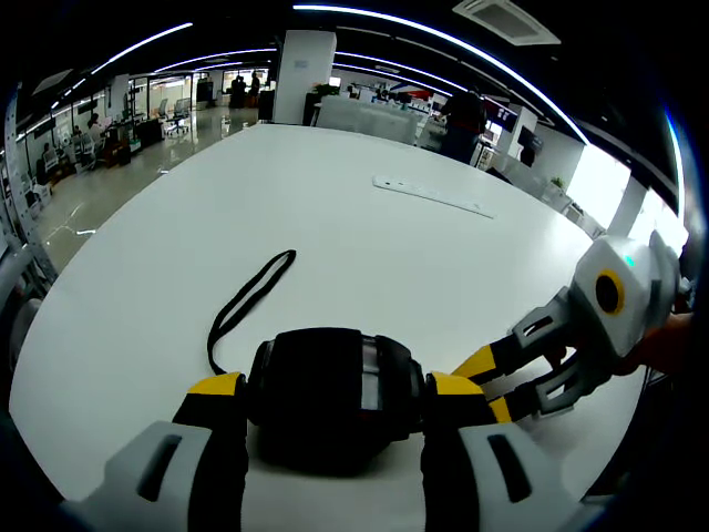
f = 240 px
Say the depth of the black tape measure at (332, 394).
Approximately 7.2 cm.
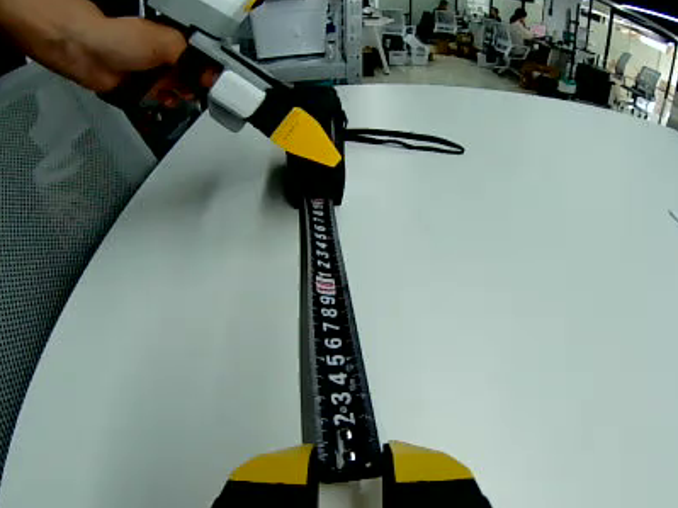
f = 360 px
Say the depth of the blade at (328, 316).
Approximately 17.2 cm.
